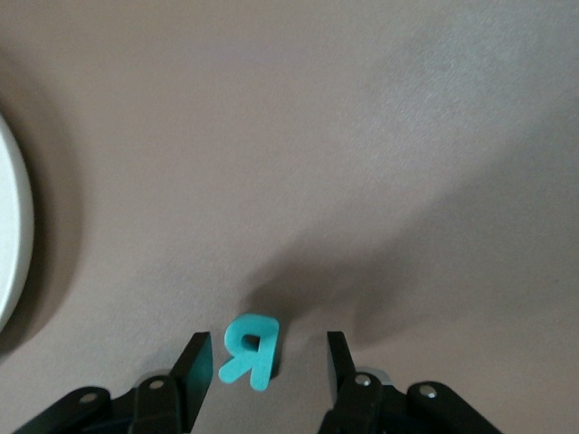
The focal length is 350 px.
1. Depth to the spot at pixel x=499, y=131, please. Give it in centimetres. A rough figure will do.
16 cm from the camera.
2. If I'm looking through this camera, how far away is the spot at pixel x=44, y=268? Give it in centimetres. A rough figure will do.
Its depth is about 19 cm.
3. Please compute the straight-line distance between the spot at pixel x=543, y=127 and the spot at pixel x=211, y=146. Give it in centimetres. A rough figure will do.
Somewhere around 15 cm.
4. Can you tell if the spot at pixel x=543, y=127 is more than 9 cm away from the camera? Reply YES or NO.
YES
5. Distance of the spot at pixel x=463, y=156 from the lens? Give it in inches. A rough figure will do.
The depth is 6 in.
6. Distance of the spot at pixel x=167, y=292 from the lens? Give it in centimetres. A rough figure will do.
About 18 cm.
